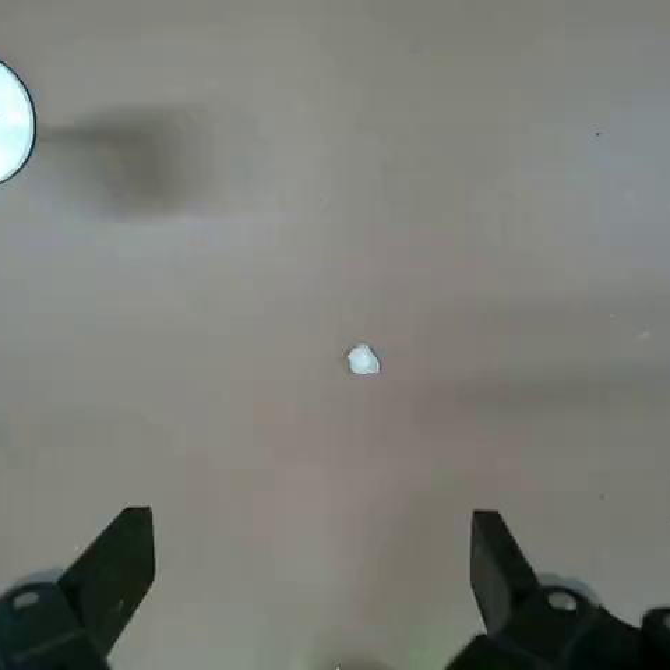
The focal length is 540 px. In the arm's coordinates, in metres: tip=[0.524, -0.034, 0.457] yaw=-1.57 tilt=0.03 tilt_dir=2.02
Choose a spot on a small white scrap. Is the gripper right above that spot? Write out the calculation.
Small white scrap: at (362, 359)
Where the gripper would land: (354, 331)
Offset right in the picture ≈ 0.008 m
Offset up in the picture ≈ -0.031 m
Picture right, in the arm's axes = (cos(yaw), sin(yaw)) = (cos(-1.57), sin(-1.57)) = (0.001, -1.000)
Picture up, in the arm's axes = (-sin(yaw), cos(yaw)) = (1.000, 0.001)
Move = offset right · picture right + offset up · picture up = 0.008 · (0.001, -1.000) + (-0.031) · (1.000, 0.001) = (-0.031, -0.008) m
New position = tip + move = (0.524, -0.034) + (-0.031, -0.008) = (0.493, -0.042) m
Distance to move = √((-0.031)² + (-0.008)²) = 0.032 m
Lined up (within 0.02 m)? 0.032 ≥ 0.02, so no
